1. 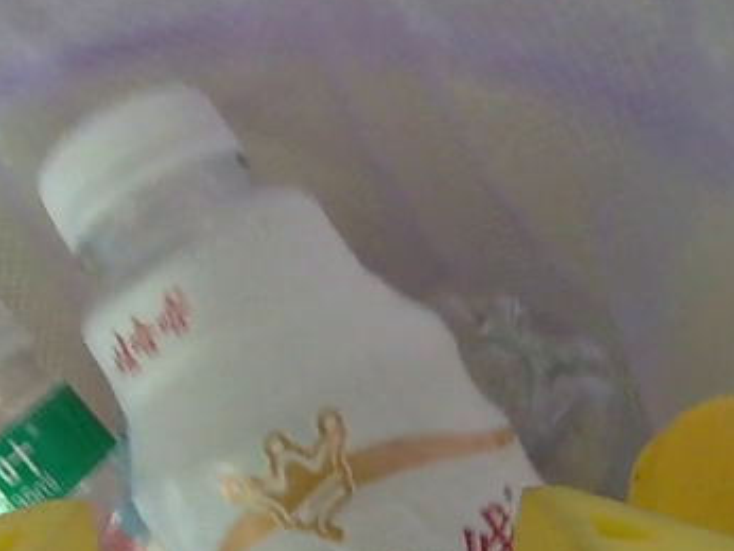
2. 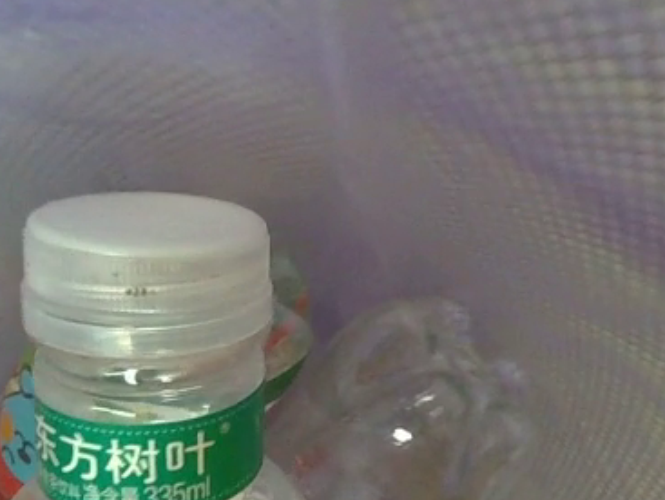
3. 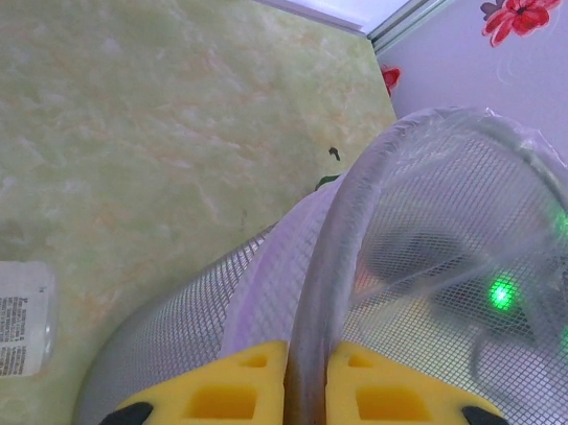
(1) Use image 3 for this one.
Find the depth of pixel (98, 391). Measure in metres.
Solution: 0.279 m
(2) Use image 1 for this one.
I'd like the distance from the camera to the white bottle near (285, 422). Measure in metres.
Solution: 0.133 m
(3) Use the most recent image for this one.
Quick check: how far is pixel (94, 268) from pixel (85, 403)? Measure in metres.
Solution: 0.097 m
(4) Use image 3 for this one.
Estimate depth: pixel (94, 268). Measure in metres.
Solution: 0.327 m
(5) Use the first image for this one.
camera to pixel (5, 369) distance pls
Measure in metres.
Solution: 0.173 m
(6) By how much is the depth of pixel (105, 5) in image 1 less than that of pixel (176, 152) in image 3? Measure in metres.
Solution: 0.262 m
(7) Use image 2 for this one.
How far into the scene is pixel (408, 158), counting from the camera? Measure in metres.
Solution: 0.117 m
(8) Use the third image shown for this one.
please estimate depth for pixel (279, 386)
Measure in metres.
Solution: 0.071 m
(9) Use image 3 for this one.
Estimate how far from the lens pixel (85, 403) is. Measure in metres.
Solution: 0.286 m
